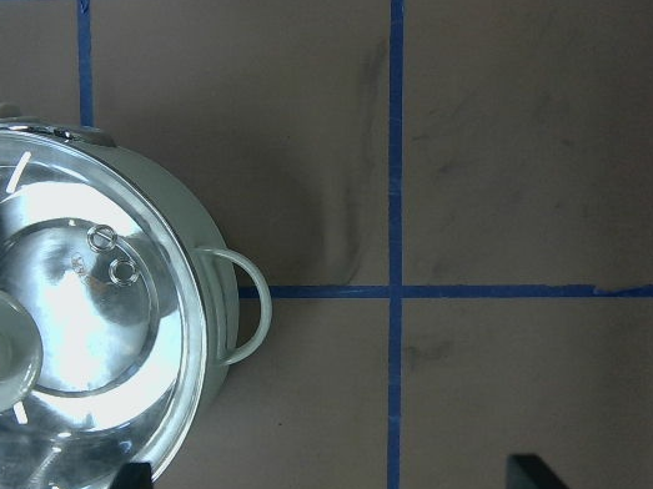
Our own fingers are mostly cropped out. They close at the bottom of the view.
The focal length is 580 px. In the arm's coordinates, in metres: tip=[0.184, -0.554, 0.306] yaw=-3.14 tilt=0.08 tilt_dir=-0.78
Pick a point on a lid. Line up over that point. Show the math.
Lid: pixel (11, 231)
Going straight down, the gripper lands at: (321, 315)
Gap right in the image ~ -0.205 m
Gap up in the image ~ 0.070 m
Image right, in the arm's axes = (cos(yaw), sin(yaw)) = (cos(-3.14), sin(-3.14)) = (-1.000, -0.002)
Image up, in the arm's axes = (-sin(yaw), cos(yaw)) = (0.002, -1.000)
Move = gap right * image right + gap up * image up = -0.205 * (-1.000, -0.002) + 0.070 * (0.002, -1.000) = (0.205, -0.070) m
Target = tip + move = (0.184, -0.554) + (0.205, -0.070) = (0.389, -0.624) m
Length of the move = sqrt(0.205**2 + (-0.070)**2) = 0.217 m
Already lined up (within 0.02 m)? 0.217 >= 0.02, so no
